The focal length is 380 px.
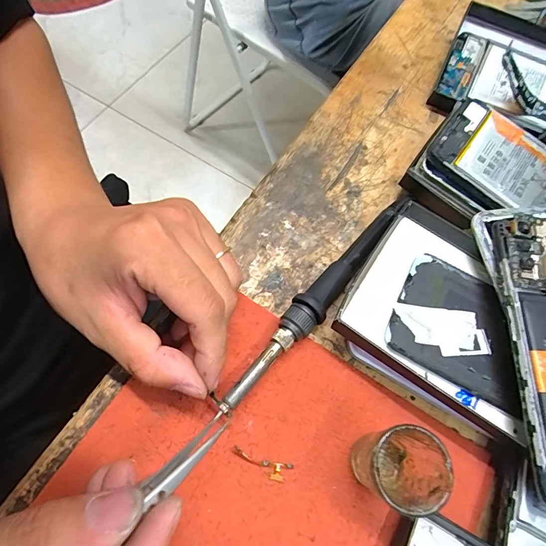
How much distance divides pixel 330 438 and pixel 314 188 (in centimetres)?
17.0

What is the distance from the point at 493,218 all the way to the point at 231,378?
7.50 inches

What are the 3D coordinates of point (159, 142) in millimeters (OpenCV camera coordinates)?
(-332, -383, 1116)

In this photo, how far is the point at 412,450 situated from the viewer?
197 mm

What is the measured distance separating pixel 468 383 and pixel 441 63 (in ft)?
0.93

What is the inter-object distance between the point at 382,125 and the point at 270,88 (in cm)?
101.5

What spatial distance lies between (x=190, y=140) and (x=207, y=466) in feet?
3.50

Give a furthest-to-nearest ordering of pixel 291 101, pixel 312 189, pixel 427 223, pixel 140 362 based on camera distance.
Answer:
pixel 291 101
pixel 312 189
pixel 427 223
pixel 140 362

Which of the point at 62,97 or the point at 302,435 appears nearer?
the point at 302,435

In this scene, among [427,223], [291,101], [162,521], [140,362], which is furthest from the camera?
[291,101]

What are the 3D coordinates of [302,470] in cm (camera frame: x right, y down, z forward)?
(1.6, 10.6, 20.5)

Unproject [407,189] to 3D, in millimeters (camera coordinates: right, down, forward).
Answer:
(97, -61, 275)

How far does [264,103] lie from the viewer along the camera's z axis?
124.3 centimetres

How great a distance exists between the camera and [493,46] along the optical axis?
1.011 ft

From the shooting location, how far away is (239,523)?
0.637 feet

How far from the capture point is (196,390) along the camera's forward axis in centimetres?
18.7

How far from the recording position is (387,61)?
338mm

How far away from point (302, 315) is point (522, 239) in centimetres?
13.6

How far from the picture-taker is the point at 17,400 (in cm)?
34.8

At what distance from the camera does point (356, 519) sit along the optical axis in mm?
199

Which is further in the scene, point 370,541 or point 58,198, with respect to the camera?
point 58,198

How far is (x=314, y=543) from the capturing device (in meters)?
0.19

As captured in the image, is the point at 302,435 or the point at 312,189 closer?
the point at 302,435
